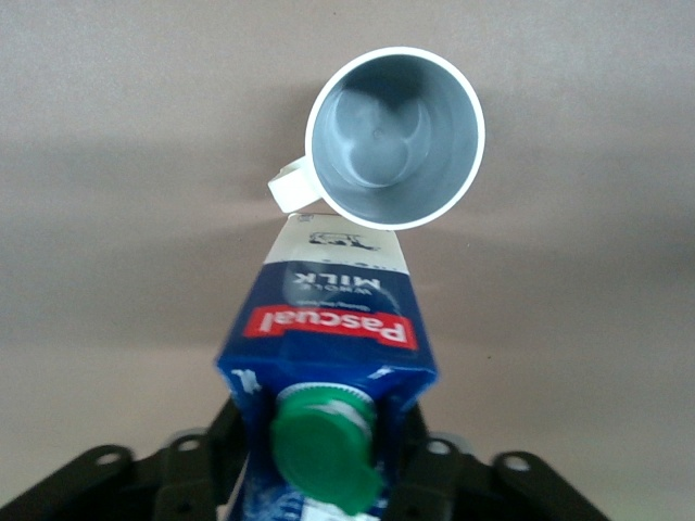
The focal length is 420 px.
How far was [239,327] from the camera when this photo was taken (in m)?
0.139

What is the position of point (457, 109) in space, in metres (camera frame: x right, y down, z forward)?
(0.054, -0.079, 0.211)

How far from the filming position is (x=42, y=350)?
0.334 meters

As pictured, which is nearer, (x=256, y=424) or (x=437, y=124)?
(x=256, y=424)

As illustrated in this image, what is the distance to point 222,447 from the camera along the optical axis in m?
0.121

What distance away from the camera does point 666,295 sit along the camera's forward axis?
332 millimetres

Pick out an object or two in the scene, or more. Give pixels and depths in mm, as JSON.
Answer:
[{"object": "milk carton", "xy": [331, 326], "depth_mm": 137}, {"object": "cream mug", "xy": [392, 136], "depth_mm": 281}, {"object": "green cap", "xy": [325, 448], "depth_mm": 117}]

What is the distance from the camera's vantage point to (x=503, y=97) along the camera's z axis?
0.277 metres

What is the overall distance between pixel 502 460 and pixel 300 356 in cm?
6.1

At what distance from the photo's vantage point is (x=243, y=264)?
31.3 centimetres

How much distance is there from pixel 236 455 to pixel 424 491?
0.067 meters

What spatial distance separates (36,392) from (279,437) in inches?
13.35

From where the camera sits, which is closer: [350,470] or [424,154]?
[350,470]

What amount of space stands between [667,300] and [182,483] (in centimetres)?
37.7

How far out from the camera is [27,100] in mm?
271

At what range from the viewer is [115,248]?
1.006 ft

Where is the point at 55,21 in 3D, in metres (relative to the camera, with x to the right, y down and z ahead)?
(-0.181, -0.149, 0.256)

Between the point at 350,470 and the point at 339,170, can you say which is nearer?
the point at 350,470
